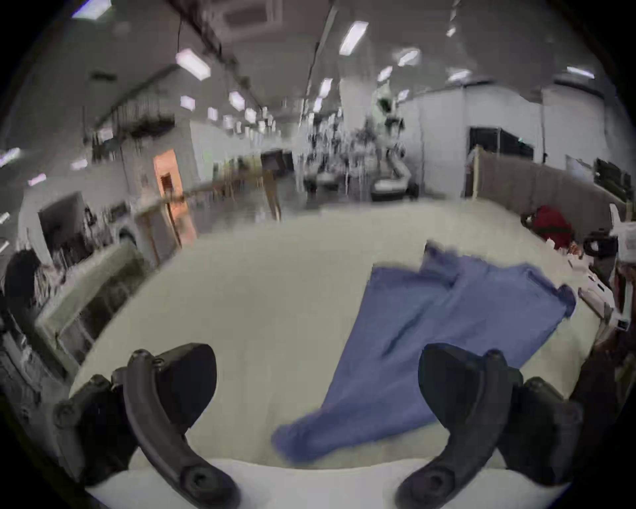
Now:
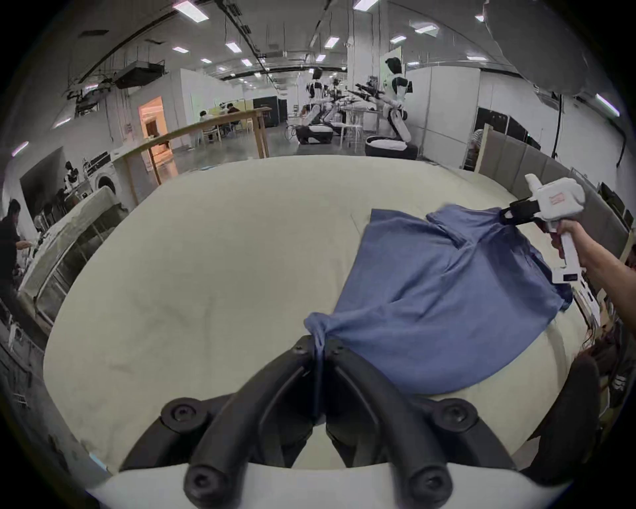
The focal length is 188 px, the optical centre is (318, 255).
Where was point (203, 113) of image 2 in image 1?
[215, 169]
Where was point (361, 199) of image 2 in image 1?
[363, 255]
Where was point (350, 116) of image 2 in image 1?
[352, 161]
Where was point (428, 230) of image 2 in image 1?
[422, 278]
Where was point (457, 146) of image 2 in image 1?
[455, 172]
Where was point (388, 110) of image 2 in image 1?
[386, 152]
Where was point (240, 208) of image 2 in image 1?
[262, 273]
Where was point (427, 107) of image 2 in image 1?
[422, 139]
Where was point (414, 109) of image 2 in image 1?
[410, 142]
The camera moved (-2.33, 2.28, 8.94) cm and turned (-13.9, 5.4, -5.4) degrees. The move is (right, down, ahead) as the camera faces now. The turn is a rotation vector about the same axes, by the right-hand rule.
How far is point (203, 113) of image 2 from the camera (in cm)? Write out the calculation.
In image 1: (215, 169)
Lens distortion: too large to triangulate
Estimated depth ~ 426.2 cm
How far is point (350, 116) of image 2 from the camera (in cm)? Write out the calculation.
In image 1: (352, 161)
Lens distortion: too large to triangulate
Estimated depth ~ 329.6 cm
